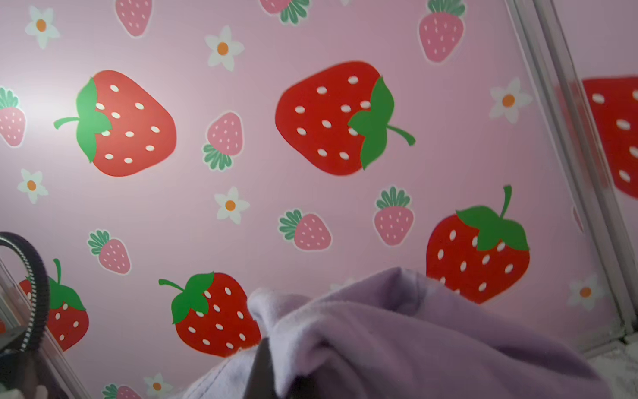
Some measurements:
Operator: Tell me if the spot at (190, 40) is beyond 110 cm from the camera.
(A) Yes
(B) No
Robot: B
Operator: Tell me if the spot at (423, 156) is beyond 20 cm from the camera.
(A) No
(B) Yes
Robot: B
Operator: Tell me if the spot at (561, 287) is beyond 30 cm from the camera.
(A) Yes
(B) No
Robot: A
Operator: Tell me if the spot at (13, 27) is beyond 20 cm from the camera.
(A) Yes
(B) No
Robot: A
